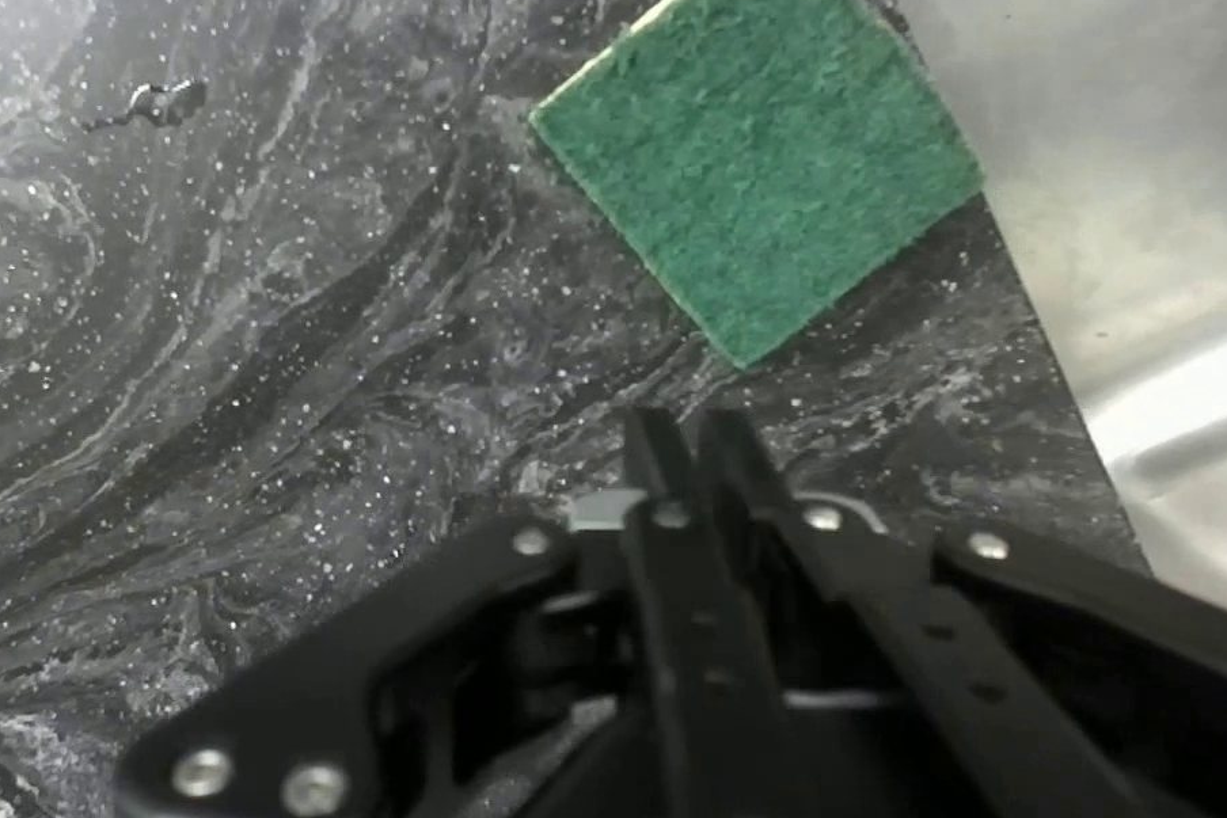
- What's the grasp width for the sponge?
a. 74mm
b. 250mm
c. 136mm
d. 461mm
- a
